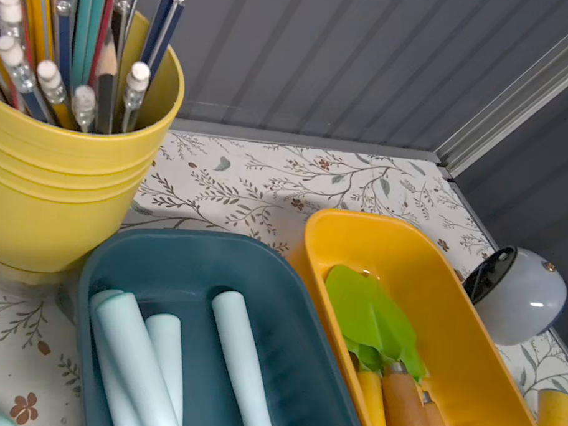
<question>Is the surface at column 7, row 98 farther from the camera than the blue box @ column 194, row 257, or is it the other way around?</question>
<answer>the blue box @ column 194, row 257</answer>
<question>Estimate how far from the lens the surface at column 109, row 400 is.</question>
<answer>225 mm</answer>
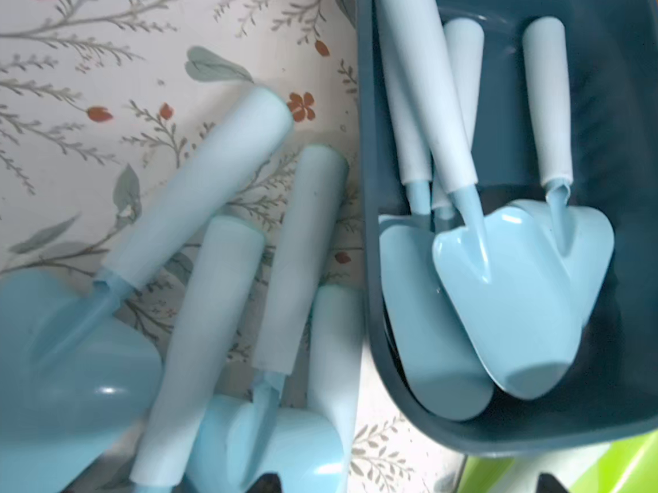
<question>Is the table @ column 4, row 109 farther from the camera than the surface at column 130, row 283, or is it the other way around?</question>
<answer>the table @ column 4, row 109</answer>
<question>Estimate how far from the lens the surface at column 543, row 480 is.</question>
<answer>79 mm</answer>
